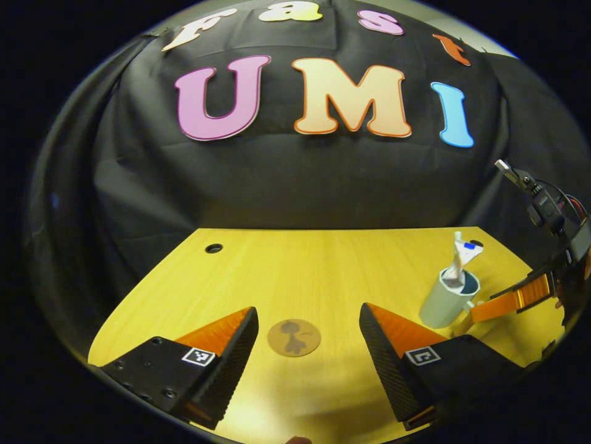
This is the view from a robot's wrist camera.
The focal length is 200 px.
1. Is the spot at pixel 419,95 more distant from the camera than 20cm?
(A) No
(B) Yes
B
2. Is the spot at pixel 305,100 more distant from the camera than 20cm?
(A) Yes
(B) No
A
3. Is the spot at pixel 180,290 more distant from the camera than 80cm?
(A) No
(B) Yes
A
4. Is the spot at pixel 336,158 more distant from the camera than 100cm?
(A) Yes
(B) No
B
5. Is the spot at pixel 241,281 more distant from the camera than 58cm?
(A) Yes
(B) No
B
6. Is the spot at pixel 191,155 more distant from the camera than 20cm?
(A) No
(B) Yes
B
